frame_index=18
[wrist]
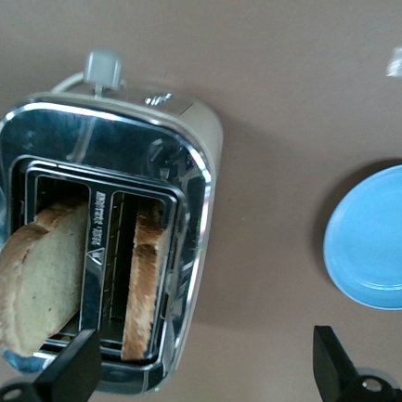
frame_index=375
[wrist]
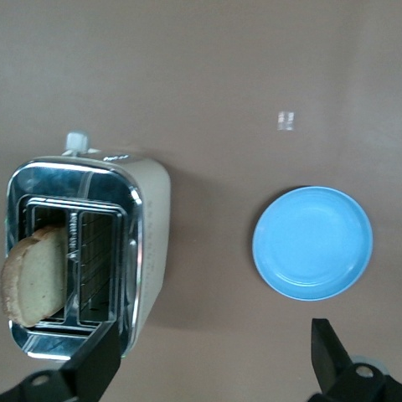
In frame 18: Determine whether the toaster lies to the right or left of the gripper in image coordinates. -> left
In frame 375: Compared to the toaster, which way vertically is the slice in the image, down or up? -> down
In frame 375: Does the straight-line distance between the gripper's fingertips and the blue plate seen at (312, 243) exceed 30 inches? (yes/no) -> no
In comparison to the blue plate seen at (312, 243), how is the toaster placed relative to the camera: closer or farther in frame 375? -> closer
